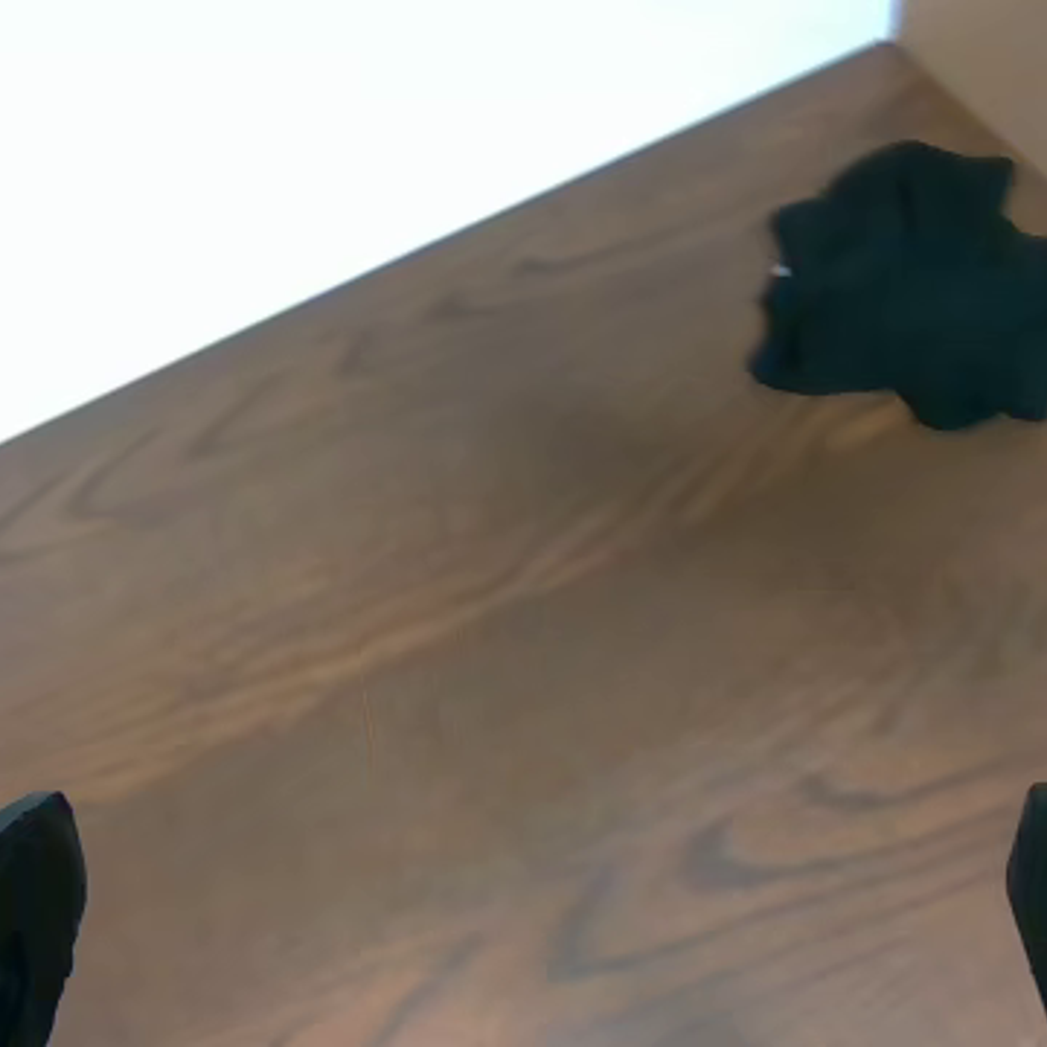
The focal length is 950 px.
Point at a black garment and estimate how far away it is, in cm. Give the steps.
Location: (937, 306)
Edges: (916, 414), (980, 157)
Span in the image = √((980 − 916)² + (414 − 157)²) = 265 px
True span ≈ 18.3 cm
Distance = focal length × true span / span in the image = 950 × 18.3 / 265 = 65.6 cm
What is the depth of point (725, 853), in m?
0.53
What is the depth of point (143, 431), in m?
0.77
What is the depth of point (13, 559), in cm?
73.5
